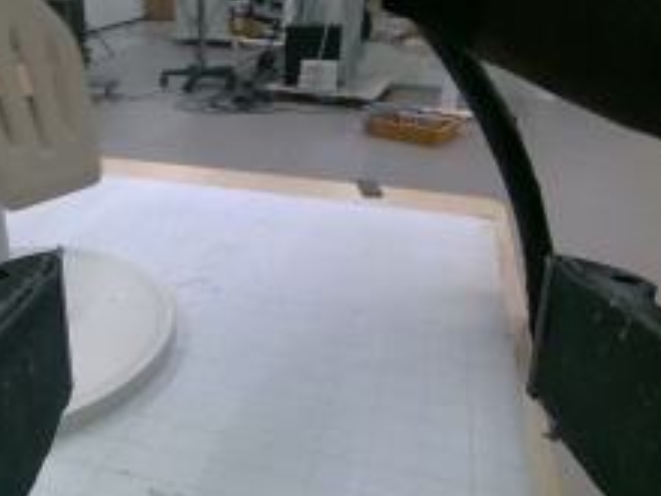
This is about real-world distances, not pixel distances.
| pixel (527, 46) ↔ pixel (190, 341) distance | 10 inches |
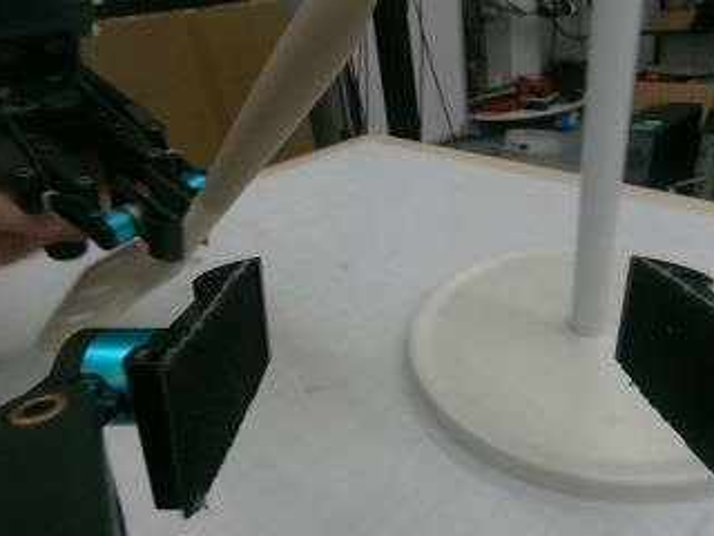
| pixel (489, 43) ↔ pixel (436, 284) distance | 122 inches |
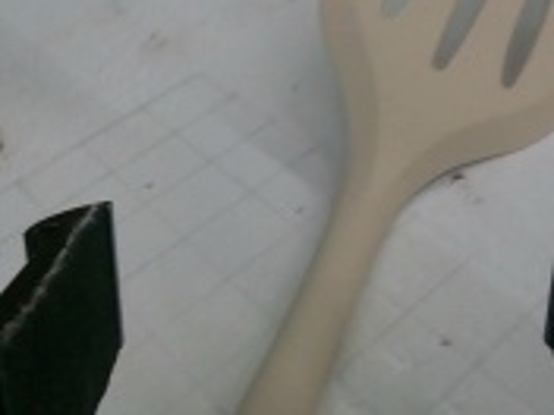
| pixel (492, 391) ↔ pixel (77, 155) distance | 6 inches |
